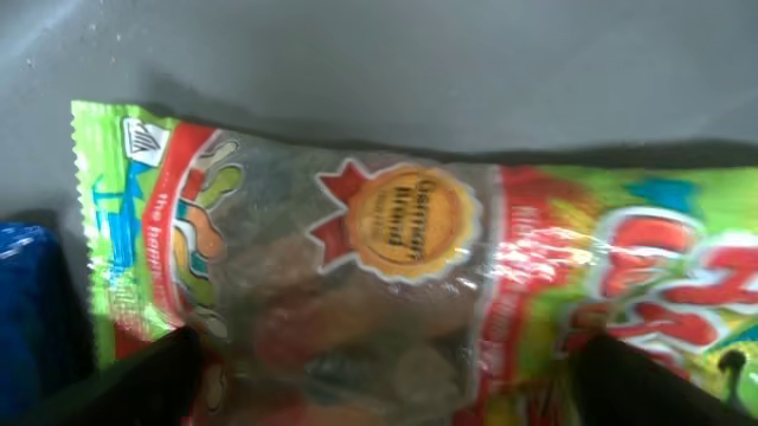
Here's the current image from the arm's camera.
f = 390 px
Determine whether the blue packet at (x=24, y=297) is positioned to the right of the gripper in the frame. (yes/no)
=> no
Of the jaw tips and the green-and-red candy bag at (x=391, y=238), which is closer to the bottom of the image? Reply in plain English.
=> The jaw tips are closer to the bottom edge than the green-and-red candy bag at (x=391, y=238).
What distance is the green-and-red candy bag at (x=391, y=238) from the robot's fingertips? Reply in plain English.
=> Measured at the fingertips, my distance to the green-and-red candy bag at (x=391, y=238) is 3 cm.
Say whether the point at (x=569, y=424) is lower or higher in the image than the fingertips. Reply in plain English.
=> The point at (x=569, y=424) is lower in the image.
